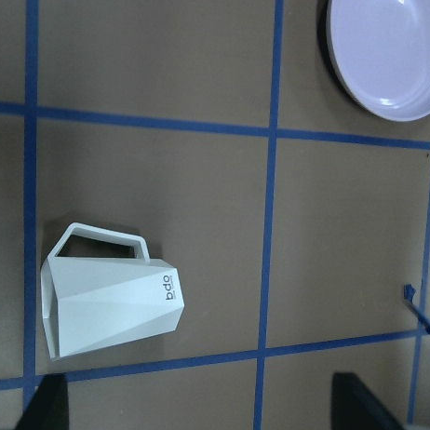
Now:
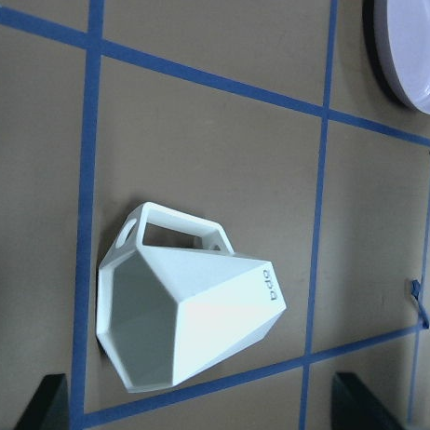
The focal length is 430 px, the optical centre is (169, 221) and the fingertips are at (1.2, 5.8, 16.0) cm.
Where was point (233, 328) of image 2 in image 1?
[118, 320]
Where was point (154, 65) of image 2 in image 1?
[84, 118]
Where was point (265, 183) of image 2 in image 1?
[203, 200]
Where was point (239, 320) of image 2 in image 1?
[125, 314]
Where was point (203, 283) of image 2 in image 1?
[91, 285]
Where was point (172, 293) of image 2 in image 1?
[56, 292]
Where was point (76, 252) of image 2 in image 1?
[24, 260]
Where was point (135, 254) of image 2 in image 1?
[47, 263]
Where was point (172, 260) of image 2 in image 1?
[71, 267]
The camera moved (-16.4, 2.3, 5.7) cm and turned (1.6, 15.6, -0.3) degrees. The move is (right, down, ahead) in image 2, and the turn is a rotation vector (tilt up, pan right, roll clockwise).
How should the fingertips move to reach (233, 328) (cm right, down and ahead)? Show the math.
In image 1: (118, 320)
Lens distortion: small
Without the rotation = (118, 320) rotated by (-1.6, -15.6, 0.3) degrees = (-9, 340)
Disparity in x = -9 - 233 = -242 px
Pixels from centre = -9 - 169 = -178 px
Depth = (focal length * move right - pixels from centre * move ahead) / disparity = (430 * (-16.4) - (-178) * 5.7) / (-242) = (-7052 - (-1014.6)) / (-242) = -6037.4 / (-242) = 24.9 cm
Right of the camera = (x - centre x) * depth / focal length = (233 - 169) * 24.9 / 430 = 3.7 cm
Down from the camera = (y - centre y) * depth / focal length = (328 - 221) * 24.9 / 430 = 6.2 cm
From the fingertips = (right, down, depth) - fingertips = (3.7, 6.2, 24.9) - (1.2, 5.8, 16.0) = (2.5, 0.4, 8.9) cm
Between the fingers? no
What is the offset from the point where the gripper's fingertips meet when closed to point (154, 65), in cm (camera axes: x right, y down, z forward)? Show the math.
In image 1: (84, 118)
Lens distortion: small
Without the rotation = (84, 118) rotated by (-1.6, -15.6, 0.3) degrees = (-46, 120)
Disparity in x = -46 - 154 = -200 px
Pixels from centre = -46 - 169 = -215 px
Depth = (focal length * move right - pixels from centre * move ahead) / disparity = (430 * (-16.4) - (-215) * 5.7) / (-200) = (-7052 - (-1225.5)) / (-200) = -5826.5 / (-200) = 29.1 cm
Right of the camera = (x - centre x) * depth / focal length = (154 - 169) * 29.1 / 430 = -1.0 cm
Down from the camera = (y - centre y) * depth / focal length = (65 - 221) * 29.1 / 430 = -10.6 cm
From the fingertips = (right, down, depth) - fingertips = (-1.0, -10.6, 29.1) - (1.2, 5.8, 16.0) = (-2.2, -16.4, 13.1) cm
Between the fingers? no
